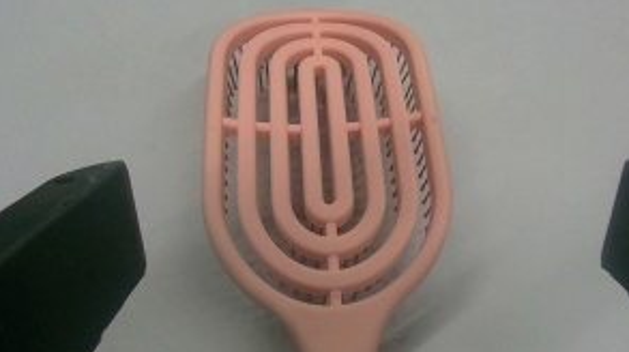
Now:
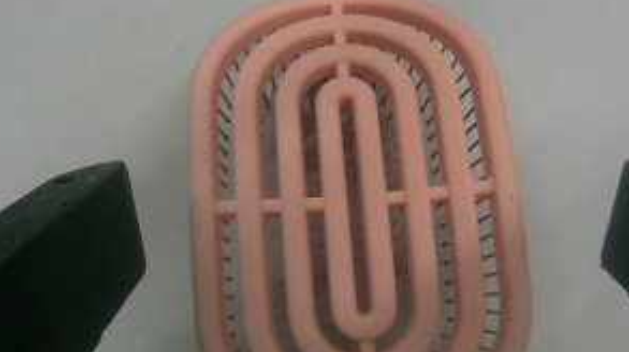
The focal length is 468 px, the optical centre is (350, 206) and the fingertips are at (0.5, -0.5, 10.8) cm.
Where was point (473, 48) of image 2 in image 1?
[410, 40]
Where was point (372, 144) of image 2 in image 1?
[337, 95]
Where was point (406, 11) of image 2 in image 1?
[364, 21]
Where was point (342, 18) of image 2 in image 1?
[318, 24]
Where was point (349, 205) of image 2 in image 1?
[319, 130]
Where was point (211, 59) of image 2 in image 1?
[221, 45]
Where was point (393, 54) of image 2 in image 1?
[354, 44]
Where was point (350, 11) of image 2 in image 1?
[324, 20]
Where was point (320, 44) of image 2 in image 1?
[302, 37]
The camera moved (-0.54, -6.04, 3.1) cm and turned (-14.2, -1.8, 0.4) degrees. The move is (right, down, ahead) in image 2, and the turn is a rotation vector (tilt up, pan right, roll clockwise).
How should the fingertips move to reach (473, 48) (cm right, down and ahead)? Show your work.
Same point in image 1: (410, 40)
Lens distortion: small
Corrected for the turn = (410, 40) rotated by (14.2, 1.8, -0.4) degrees = (432, -108)
Disparity in y = -108 - 48 = -156 px
Pixels from centre = -108 - 206 = -314 px
Depth = (focal length * move down - pixels from centre * move ahead) / disparity = (468 * (-6.04) - (-314) * 3.1) / (-156) = (-2826.72 - (-973.4)) / (-156) = -1853.32 / (-156) = 11.9 cm
Right of the camera = (x - centre x) * depth / focal length = (473 - 350) * 11.9 / 468 = 3.1 cm
Down from the camera = (y - centre y) * depth / focal length = (48 - 206) * 11.9 / 468 = -4.0 cm
Offset = (right, down, depth) - fingertips = (3.1, -4.0, 11.9) - (0.5, -0.5, 10.8) = (2.6, -3.5, 1.1) cm
If I closed now, would that point be between the fingertips? no
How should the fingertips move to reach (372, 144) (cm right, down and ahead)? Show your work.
Same point in image 1: (337, 95)
Lens distortion: small
Corrected for the turn = (337, 95) rotated by (14.2, 1.8, -0.4) degrees = (350, -38)
Disparity in y = -38 - 144 = -182 px
Pixels from centre = -38 - 206 = -244 px
Depth = (focal length * move down - pixels from centre * move ahead) / disparity = (468 * (-6.04) - (-244) * 3.1) / (-182) = (-2826.72 - (-756.4)) / (-182) = -2070.32 / (-182) = 11.4 cm
Right of the camera = (x - centre x) * depth / focal length = (372 - 350) * 11.4 / 468 = 0.5 cm
Down from the camera = (y - centre y) * depth / focal length = (144 - 206) * 11.4 / 468 = -1.5 cm
Offset = (right, down, depth) - fingertips = (0.5, -1.5, 11.4) - (0.5, -0.5, 10.8) = (0.0, -1.0, 0.6) cm
If I closed now, would that point be between the fingertips? maybe
